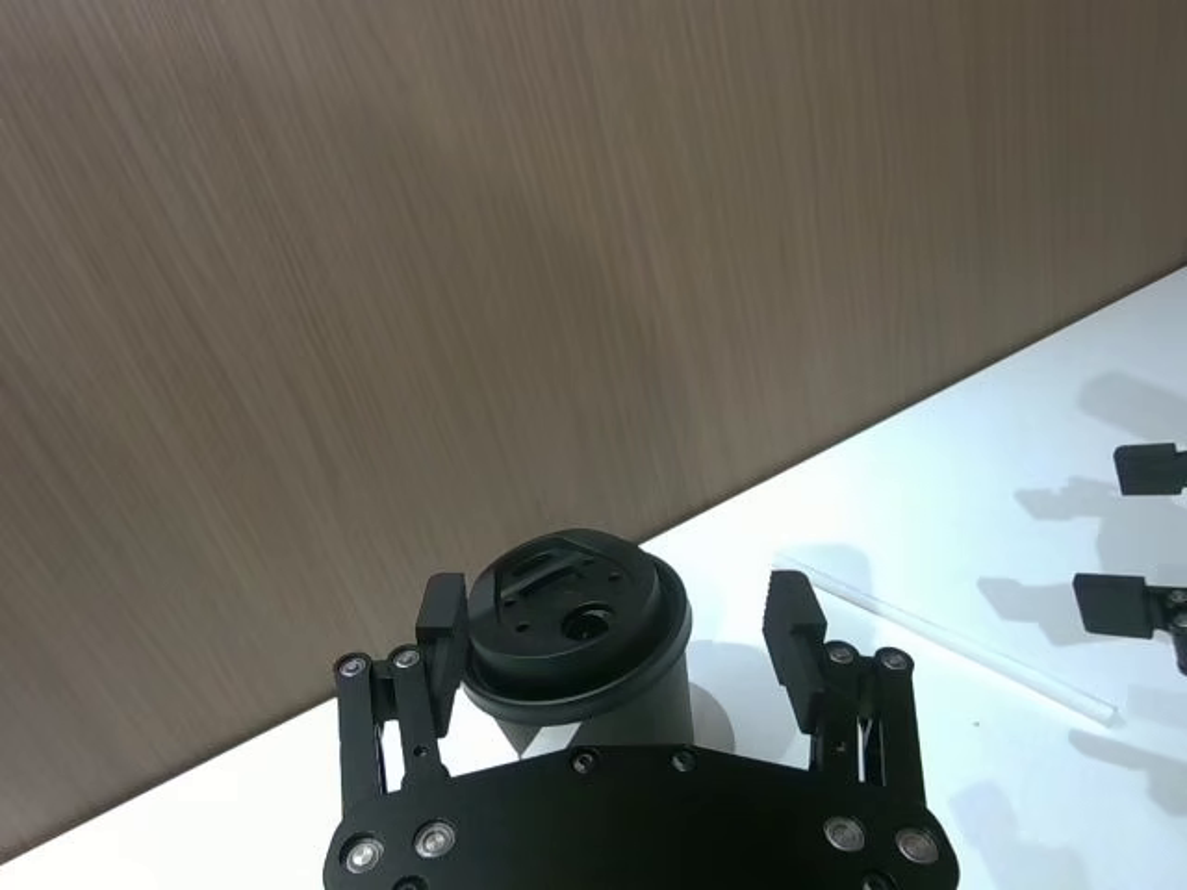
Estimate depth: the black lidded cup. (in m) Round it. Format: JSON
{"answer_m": 0.26}
